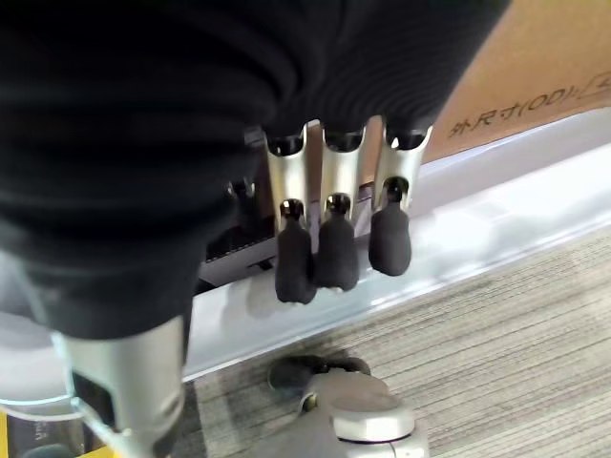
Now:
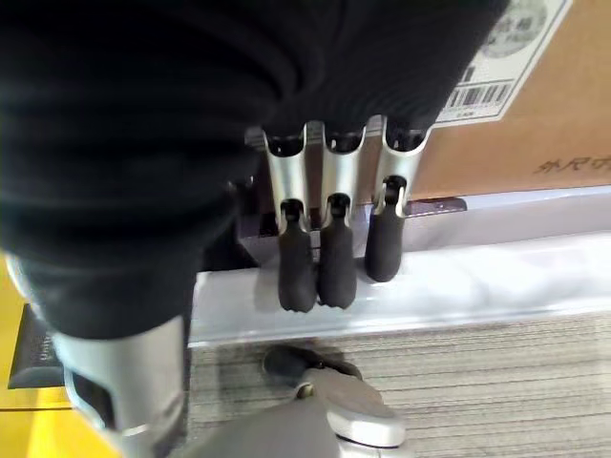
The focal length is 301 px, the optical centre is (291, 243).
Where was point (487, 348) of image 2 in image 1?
[478, 307]
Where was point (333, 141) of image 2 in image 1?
on the gripper
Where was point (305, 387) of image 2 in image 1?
[309, 398]
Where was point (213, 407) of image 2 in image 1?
[230, 439]
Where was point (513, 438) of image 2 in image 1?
[525, 387]
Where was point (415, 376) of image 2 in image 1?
[419, 352]
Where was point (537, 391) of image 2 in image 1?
[536, 336]
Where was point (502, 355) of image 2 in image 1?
[494, 310]
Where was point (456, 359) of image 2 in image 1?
[453, 325]
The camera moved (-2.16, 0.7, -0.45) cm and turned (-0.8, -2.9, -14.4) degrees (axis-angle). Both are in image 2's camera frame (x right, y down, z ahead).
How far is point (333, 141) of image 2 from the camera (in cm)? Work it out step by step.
Match in image 1: it moves with the camera, so can't triangulate
Estimated depth ~ 10.8 cm
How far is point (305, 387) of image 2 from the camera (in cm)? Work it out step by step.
Match in image 1: (309, 398)
Lens distortion: small
With the camera's turn undone = (309, 398) rotated by (0.8, 2.9, 14.4) degrees = (286, 394)
Disparity in x = 286 - 305 = -19 px
Pixels from centre = 286 - 291 = -5 px
Depth = (focal length * move right - pixels from centre * move ahead) / disparity = (301 * (-2.16) - (-5) * (-0.45)) / (-19) = (-650.16 - 2.25) / (-19) = -652.41 / (-19) = 34.3 cm
